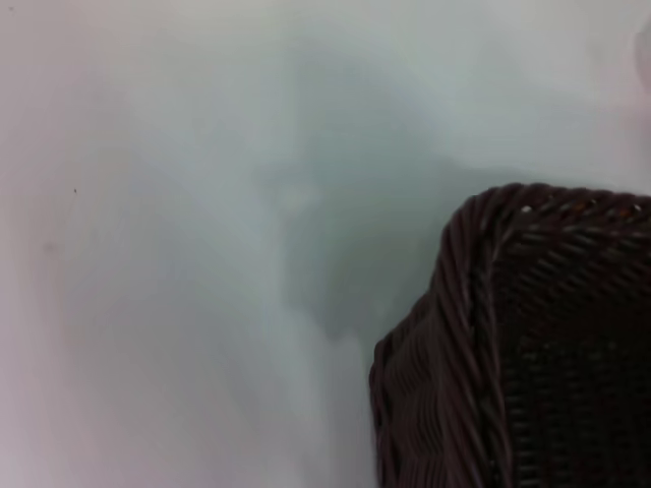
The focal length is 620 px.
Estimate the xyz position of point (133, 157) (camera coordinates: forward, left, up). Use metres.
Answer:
(0.265, 0.079, 0.038)

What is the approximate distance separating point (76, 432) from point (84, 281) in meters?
0.06

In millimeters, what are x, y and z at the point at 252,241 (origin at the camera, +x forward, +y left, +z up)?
(268, 29, 2)

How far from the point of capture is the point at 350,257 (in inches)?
11.08

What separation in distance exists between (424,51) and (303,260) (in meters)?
0.14

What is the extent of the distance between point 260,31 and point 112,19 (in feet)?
0.23

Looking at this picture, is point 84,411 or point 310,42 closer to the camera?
point 84,411

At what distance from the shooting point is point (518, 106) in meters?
0.34

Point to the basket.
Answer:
(509,337)

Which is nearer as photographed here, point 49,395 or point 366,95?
point 49,395

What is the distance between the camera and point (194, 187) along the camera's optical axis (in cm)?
26.9

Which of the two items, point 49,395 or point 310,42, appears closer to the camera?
point 49,395

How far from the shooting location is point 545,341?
11.23 inches

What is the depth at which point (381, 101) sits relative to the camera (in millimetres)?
316

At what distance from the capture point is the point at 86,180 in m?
0.26

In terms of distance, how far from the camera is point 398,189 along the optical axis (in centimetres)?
30.2

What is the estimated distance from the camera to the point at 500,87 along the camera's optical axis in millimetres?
343
